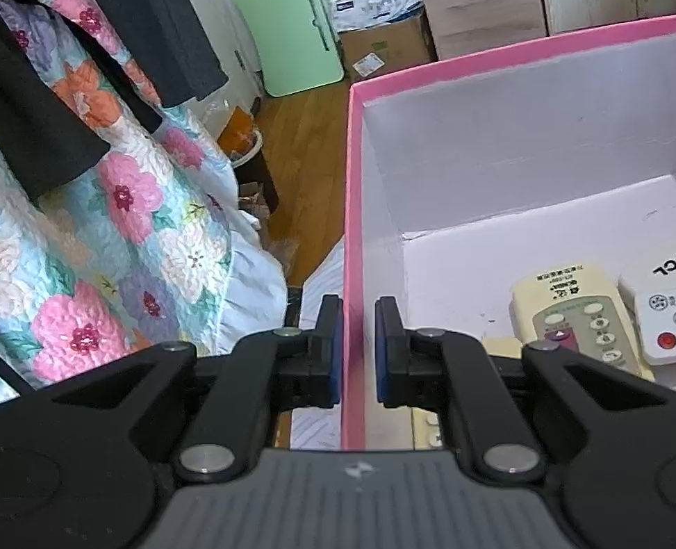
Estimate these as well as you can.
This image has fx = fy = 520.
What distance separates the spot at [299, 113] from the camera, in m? 2.176 m.
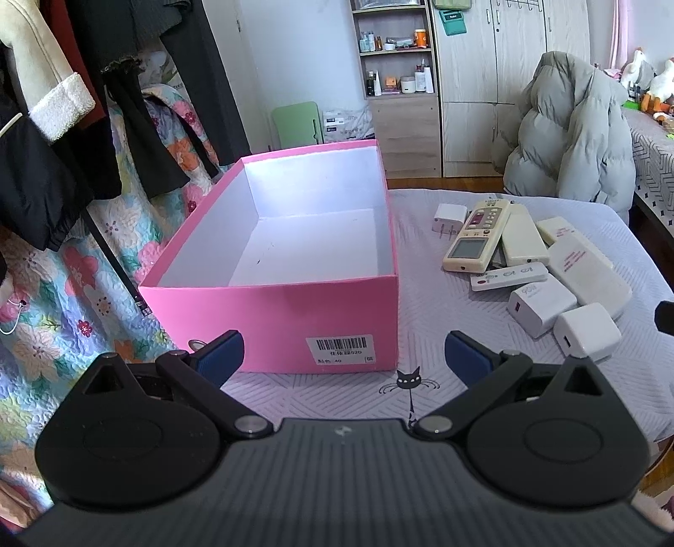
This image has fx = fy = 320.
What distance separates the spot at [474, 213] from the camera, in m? 0.389 m.
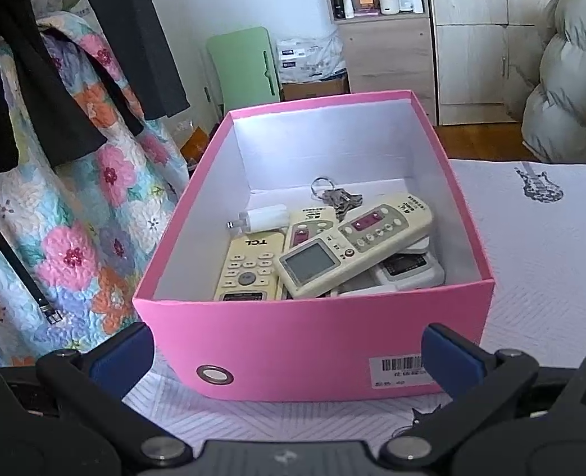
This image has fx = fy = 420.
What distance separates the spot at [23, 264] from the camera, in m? 0.740 m.
